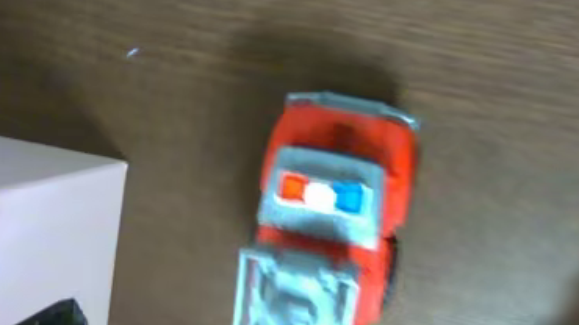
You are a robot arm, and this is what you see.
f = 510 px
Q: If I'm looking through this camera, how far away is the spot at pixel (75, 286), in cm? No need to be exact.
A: 23 centimetres, roughly.
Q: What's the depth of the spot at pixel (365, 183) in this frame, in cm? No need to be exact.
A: Close to 17 centimetres.
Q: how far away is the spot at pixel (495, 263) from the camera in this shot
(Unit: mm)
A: Somewhere near 227 millimetres.
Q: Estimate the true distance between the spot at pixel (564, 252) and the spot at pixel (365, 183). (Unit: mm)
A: Roughly 117 millimetres in a straight line.
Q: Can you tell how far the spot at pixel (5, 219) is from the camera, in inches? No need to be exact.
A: Maybe 7 inches.
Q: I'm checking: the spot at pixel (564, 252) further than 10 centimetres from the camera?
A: Yep
